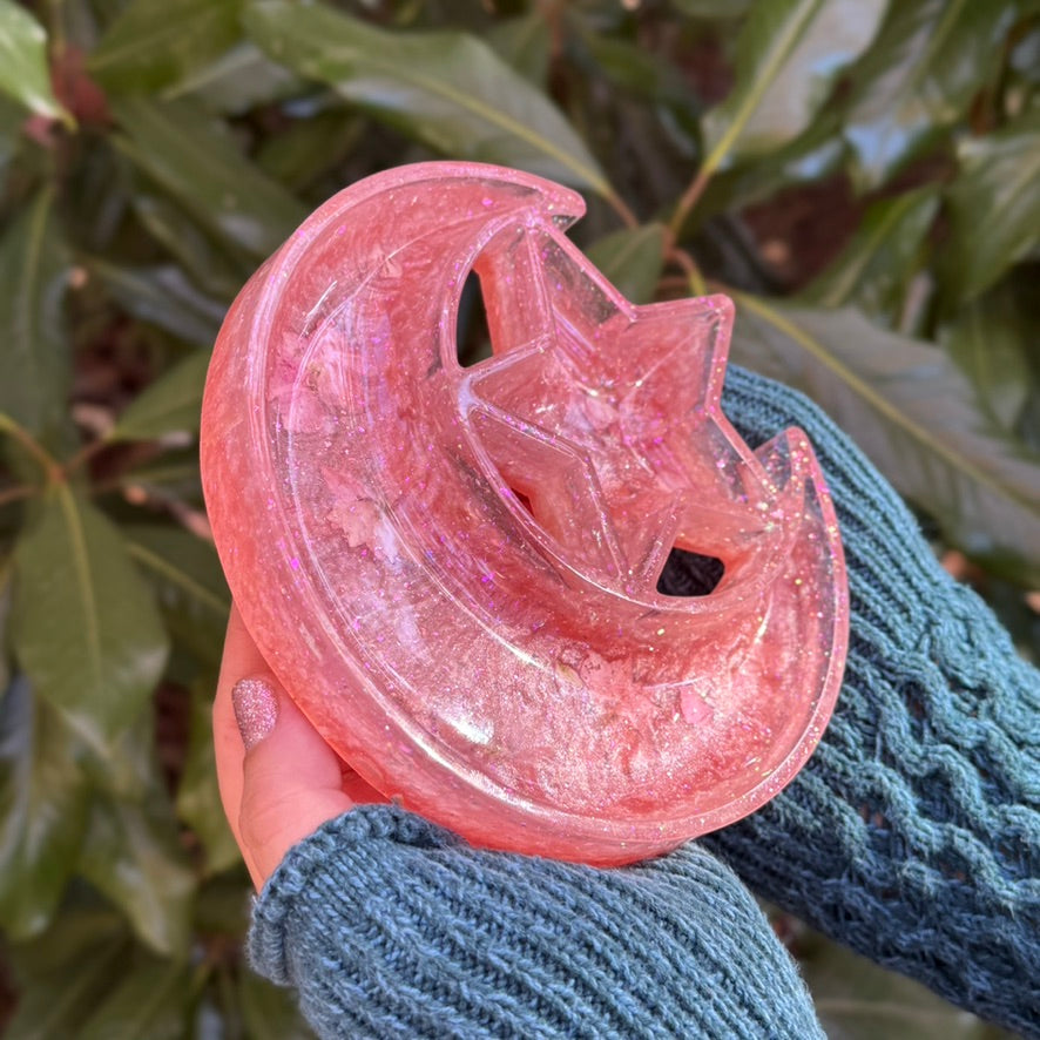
1. In this picture, how far from the camera is the crescent moon tray seen at (517, 525)? (Unit: cm)
Approximately 33.9 cm.
2. In this picture, how far from the camera is the green leaf seen at (85, 618)? (Unit: cm)
Approximately 45.5 cm.
3. In this picture, how far from the camera is the surface at (648, 774)? (Unit: cm)
Approximately 34.8 cm.
4. In this picture, how far from the camera is the surface at (238, 659)? (Unit: cm)
Approximately 35.3 cm.
5. In this picture, how far from the camera is the surface at (859, 377)? (Unit: cm)
Approximately 47.6 cm.
6. In this picture, how far from the camera is the surface at (602, 402)? (Unit: cm)
Approximately 39.0 cm.
7. Say how far the crescent moon tray seen at (517, 525) is from the green leaf seen at (85, 618). (Unit: cm)
Approximately 17.3 cm.
